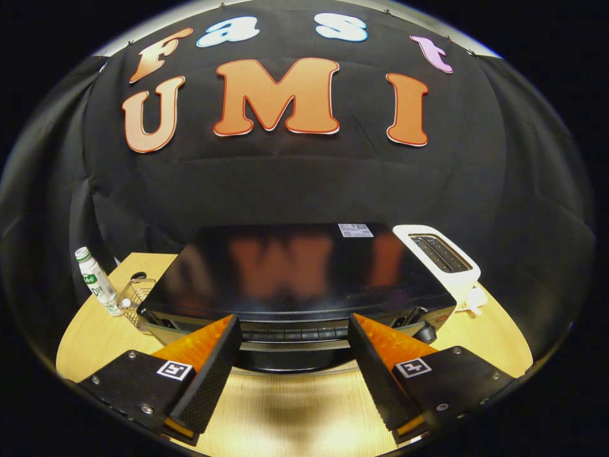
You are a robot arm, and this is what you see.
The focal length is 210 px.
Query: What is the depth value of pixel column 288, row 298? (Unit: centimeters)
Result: 16.4 cm
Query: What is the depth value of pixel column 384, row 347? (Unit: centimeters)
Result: 8.9 cm
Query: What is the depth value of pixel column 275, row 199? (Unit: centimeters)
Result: 59.6 cm
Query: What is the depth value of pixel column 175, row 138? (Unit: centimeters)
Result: 49.0 cm
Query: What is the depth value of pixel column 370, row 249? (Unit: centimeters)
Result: 24.2 cm
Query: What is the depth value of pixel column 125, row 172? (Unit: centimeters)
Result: 53.3 cm
